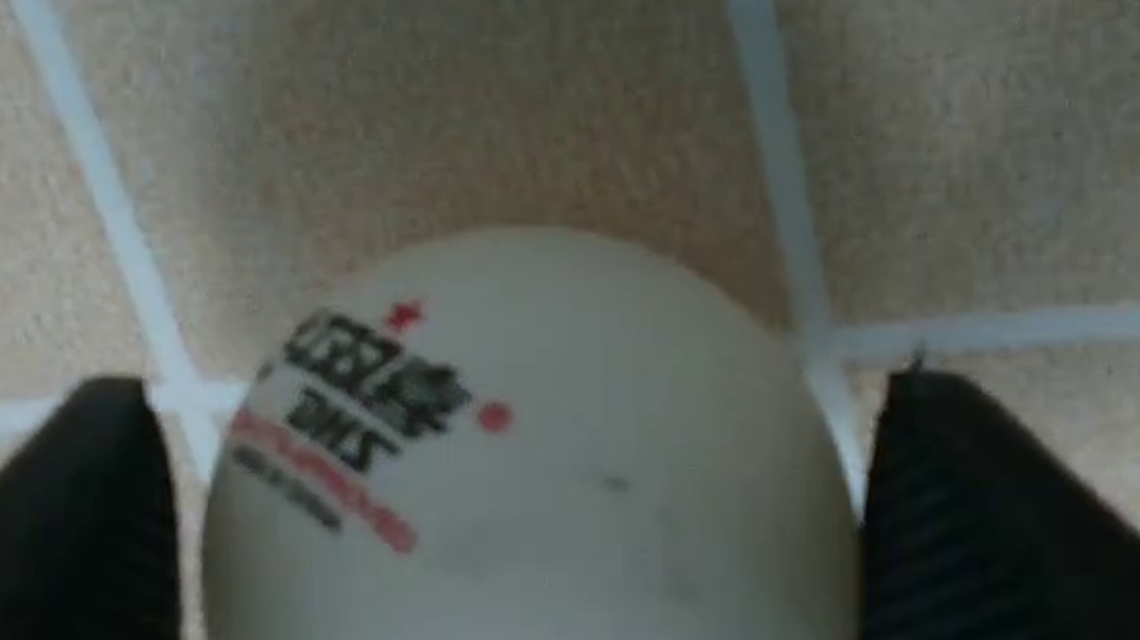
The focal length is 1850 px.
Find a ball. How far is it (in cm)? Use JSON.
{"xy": [529, 513], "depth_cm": 9.4}
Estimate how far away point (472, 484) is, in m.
0.095
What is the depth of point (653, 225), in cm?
11.7
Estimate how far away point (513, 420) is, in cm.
9.6
